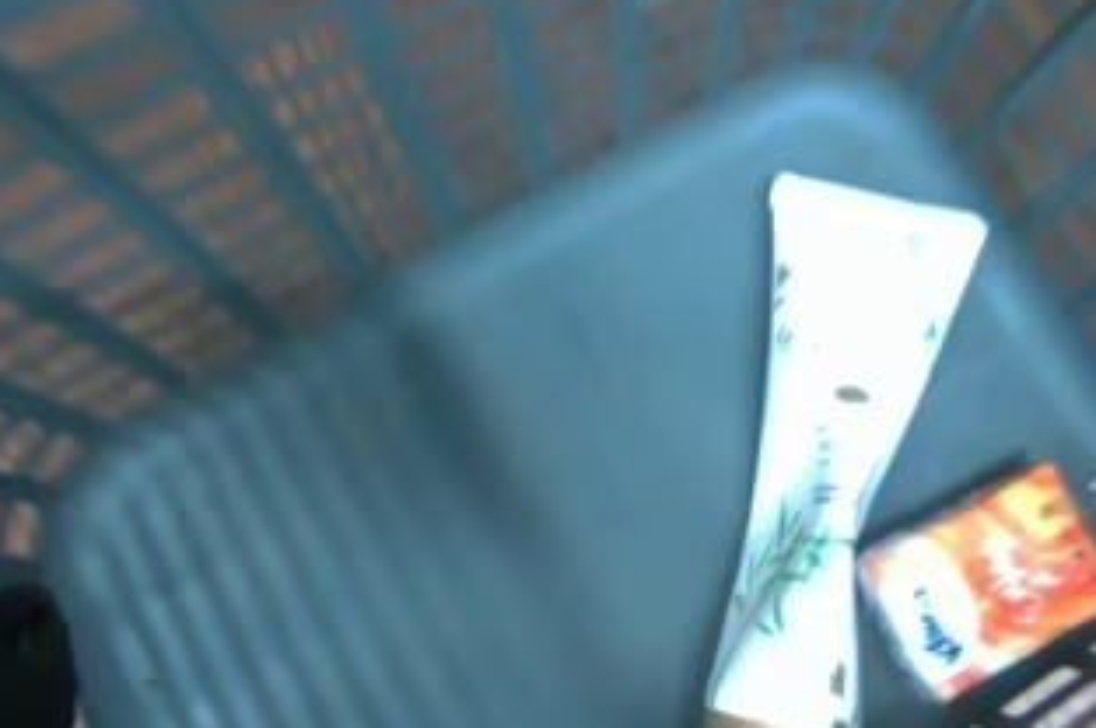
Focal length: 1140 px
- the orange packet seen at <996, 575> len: 3.0 inches.
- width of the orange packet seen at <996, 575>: 2.0 inches.
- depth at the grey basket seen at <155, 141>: 10.7 inches.
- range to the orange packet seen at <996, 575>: 14.8 inches.
